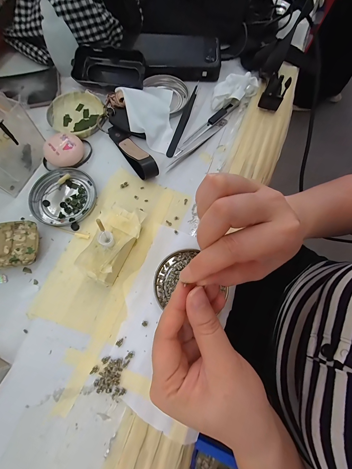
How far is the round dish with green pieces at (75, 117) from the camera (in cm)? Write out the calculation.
Edge pixels: (46, 113), (103, 113)
Actual size across the view ≈ 8.3 cm
Size in the image = 103 - 46 = 57 px
Focal length ≈ 210 px
Depth = focal length * actual size / size in the image = 210 * 8.3 / 57 = 30.6 cm
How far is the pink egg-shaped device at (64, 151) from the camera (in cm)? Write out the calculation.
Edge pixels: (43, 151), (92, 151)
Actual size across the view ≈ 6.5 cm
Size in the image = 92 - 43 = 49 px
Depth = focal length * actual size / size in the image = 210 * 6.5 / 49 = 27.9 cm
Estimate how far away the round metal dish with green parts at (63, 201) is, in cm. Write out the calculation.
Edge pixels: (28, 197), (97, 197)
Actual size across the view ≈ 8.7 cm
Size in the image = 97 - 28 = 69 px
Depth = focal length * actual size / size in the image = 210 * 8.7 / 69 = 26.5 cm
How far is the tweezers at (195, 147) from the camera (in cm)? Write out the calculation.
Edge pixels: (166, 168), (226, 119)
Actual size across the view ≈ 10.9 cm
Size in the image = sqrt((226 - 166)^2 + (168 - 119)^2) = 77 px
Depth = focal length * actual size / size in the image = 210 * 10.9 / 77 = 29.7 cm
